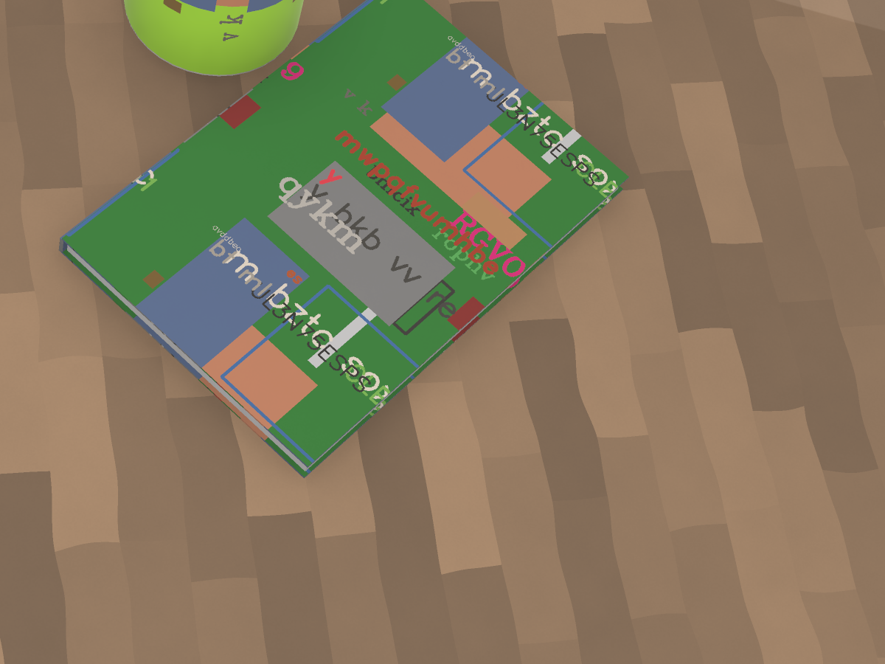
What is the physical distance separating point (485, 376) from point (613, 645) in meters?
0.120

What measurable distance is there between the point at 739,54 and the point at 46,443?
1.174 ft

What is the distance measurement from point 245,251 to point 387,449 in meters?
0.097

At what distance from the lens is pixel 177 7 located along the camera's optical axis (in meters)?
0.917

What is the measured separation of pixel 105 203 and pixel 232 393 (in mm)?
96

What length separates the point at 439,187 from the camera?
93.9 cm

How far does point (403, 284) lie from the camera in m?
0.914

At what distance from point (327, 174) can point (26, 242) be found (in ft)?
0.405

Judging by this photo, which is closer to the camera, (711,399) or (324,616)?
(324,616)

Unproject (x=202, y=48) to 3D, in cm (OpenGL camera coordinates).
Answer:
(-9.7, 11.5, -93.4)

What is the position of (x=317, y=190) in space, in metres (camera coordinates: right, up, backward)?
(-0.050, 0.057, -0.927)

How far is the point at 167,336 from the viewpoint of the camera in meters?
0.882

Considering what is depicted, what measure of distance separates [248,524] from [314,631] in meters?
0.048

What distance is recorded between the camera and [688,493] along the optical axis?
2.971ft

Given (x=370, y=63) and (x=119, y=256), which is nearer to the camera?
(x=119, y=256)

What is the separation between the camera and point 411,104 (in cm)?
95.6

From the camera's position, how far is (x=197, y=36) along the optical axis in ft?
3.045

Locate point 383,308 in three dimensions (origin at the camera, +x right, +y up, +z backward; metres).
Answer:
(-0.023, 0.009, -0.907)

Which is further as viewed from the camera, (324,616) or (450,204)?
(450,204)

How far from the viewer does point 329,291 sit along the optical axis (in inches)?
35.64

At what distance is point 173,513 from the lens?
0.859m
